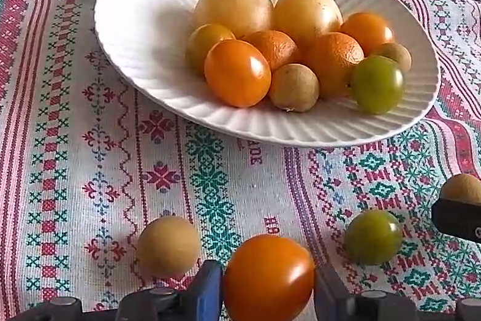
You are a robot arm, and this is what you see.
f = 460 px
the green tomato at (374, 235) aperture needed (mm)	27
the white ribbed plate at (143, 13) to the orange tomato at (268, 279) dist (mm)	193
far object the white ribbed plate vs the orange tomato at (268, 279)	white ribbed plate
